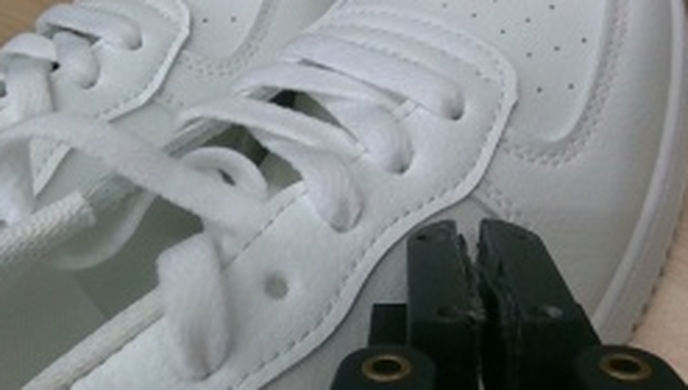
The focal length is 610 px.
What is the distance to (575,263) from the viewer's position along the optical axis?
0.117 metres

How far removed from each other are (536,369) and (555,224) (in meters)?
0.049

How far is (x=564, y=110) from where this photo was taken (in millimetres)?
125

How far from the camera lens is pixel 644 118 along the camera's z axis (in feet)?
0.417

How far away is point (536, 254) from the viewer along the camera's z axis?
0.290 ft

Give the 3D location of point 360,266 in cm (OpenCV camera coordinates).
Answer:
(0.3, 1.2, 9.9)

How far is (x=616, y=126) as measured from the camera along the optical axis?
0.406ft

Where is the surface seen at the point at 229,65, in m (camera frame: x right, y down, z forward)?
(-0.035, -0.041, 0.202)

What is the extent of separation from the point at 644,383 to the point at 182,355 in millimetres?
63

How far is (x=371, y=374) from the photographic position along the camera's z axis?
6.7cm

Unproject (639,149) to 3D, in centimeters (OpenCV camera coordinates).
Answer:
(6.4, -1.0, 12.6)

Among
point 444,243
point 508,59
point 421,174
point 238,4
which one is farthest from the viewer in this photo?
point 238,4

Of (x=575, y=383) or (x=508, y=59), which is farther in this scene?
(x=508, y=59)

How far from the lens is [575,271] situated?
4.62 inches

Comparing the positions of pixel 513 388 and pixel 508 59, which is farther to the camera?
pixel 508 59

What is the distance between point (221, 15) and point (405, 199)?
127mm

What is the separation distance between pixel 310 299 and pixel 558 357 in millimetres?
41

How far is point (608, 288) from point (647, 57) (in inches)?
2.11

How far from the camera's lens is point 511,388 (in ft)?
0.240

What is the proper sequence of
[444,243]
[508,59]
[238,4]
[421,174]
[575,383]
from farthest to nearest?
[238,4] > [508,59] > [421,174] > [444,243] > [575,383]

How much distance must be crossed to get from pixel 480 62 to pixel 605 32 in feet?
0.099

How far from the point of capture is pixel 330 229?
0.104m

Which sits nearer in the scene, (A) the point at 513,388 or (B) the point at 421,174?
(A) the point at 513,388
